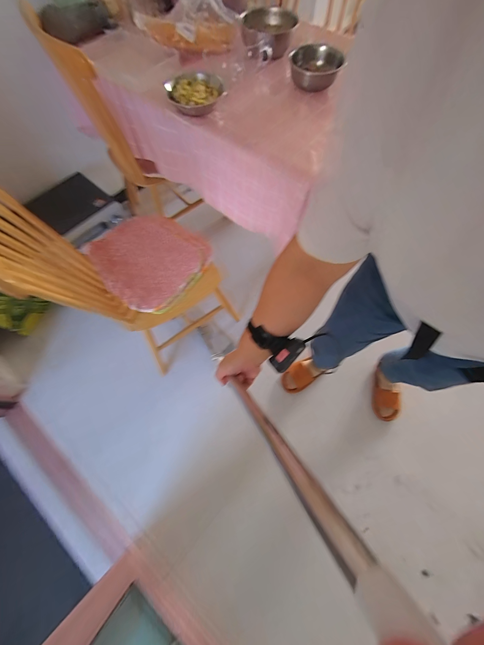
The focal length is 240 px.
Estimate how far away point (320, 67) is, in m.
0.757
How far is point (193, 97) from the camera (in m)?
0.722
